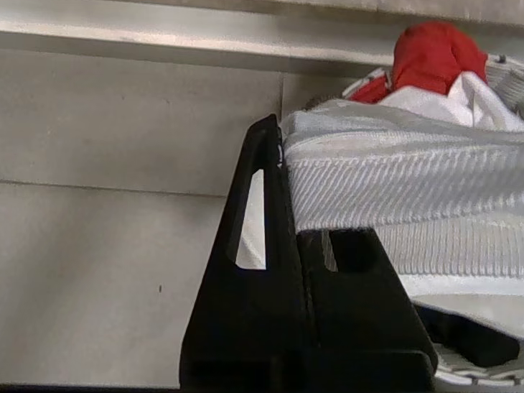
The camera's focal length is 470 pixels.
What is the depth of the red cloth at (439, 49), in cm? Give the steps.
Actual size ≈ 8.1 cm
Endpoints: (439, 21), (439, 93)
Apparent size = 93 − 21 = 72 px
Depth = focal length × actual size / apparent size = 470 × 8.1 / 72 = 52.9 cm
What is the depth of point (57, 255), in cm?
75.6
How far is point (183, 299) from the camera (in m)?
0.750
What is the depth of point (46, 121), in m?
0.814
